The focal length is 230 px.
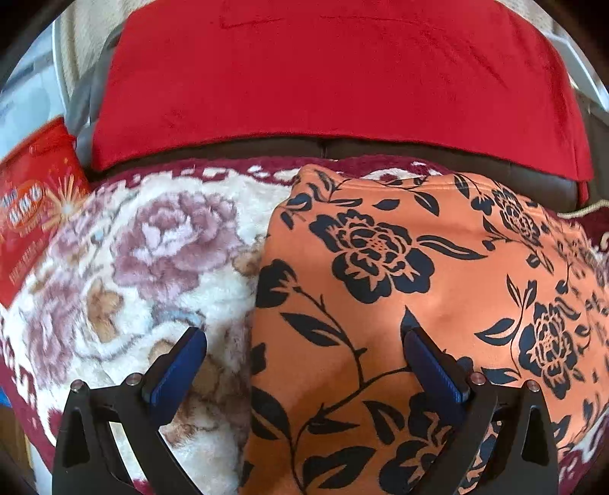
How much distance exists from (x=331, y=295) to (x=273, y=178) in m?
0.227

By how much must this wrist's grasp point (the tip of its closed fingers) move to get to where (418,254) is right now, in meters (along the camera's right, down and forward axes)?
(0.074, -0.038, 0.007)

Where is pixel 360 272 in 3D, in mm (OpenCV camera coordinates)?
(34, 7, 134)

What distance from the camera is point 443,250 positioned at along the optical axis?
136 mm

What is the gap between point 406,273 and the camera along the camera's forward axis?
0.424 feet

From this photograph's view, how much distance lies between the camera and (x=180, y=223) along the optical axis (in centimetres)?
24.4

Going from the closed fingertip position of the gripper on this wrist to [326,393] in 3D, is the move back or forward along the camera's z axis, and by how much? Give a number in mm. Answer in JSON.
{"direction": "back", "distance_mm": 37}

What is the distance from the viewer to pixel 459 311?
0.110 m

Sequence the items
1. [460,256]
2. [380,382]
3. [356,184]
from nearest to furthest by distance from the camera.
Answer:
[380,382] < [460,256] < [356,184]

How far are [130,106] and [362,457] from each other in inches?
26.03

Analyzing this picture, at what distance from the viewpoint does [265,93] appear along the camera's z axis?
328 millimetres

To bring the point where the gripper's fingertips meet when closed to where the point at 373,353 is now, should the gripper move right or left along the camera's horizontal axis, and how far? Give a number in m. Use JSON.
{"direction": "right", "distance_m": 0.035}

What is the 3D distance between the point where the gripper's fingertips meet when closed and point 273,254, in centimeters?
4.5

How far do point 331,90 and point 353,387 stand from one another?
409 millimetres

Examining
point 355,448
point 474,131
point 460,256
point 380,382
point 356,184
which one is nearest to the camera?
point 355,448

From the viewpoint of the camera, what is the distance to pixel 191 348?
9.2cm

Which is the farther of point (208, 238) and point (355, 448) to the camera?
point (208, 238)

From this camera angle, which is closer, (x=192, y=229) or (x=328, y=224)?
(x=328, y=224)

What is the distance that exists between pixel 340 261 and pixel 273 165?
0.255 m

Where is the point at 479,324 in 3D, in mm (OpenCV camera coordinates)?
(99, 37, 101)

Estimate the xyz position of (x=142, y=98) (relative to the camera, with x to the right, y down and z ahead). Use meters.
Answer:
(-0.356, -0.359, 0.333)

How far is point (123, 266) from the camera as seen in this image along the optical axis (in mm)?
199

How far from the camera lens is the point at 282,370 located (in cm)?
10.0

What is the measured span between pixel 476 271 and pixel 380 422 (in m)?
0.108

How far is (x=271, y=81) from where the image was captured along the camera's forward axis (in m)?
0.319

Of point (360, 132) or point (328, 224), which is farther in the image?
point (360, 132)

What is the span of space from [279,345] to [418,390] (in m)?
0.072
